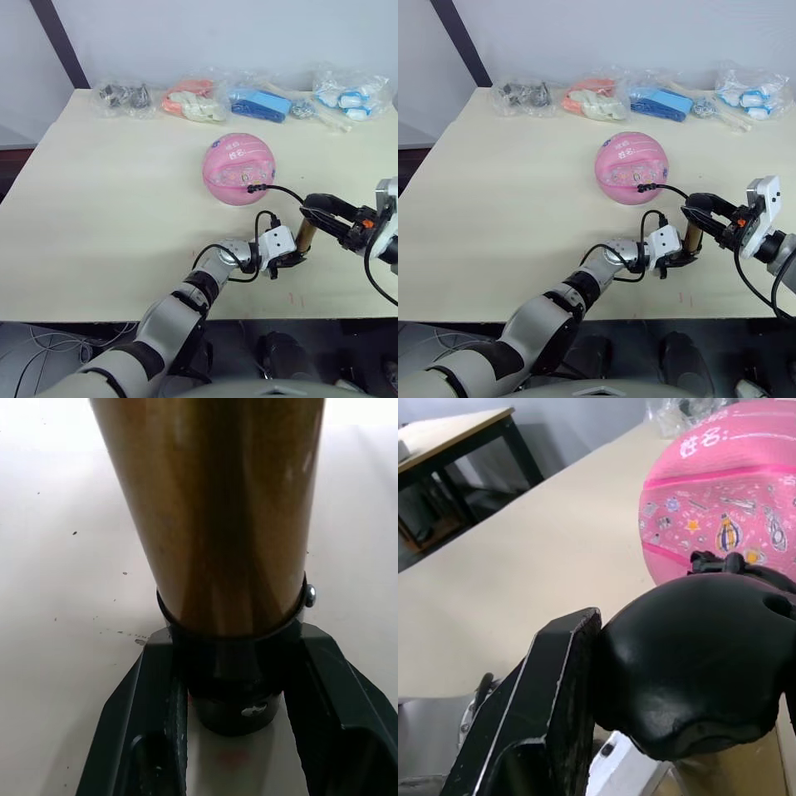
What's the distance from my viewpoint to the black T-handle @ (689, 662)? Tell me briefly.
About 7.1 cm.

Which one is more in the foreground, the spot at pixel (433, 688) or the spot at pixel (717, 464)? Tell me briefly.
The spot at pixel (717, 464), it seems.

how far away is the spot at pixel (696, 656) from the camera in this shot
Tell me briefly.
About 7.2 cm from the camera.

Camera-wise, the spot at pixel (533, 669) or the spot at pixel (658, 573), which is closer? Tell me briefly.
The spot at pixel (533, 669), it seems.

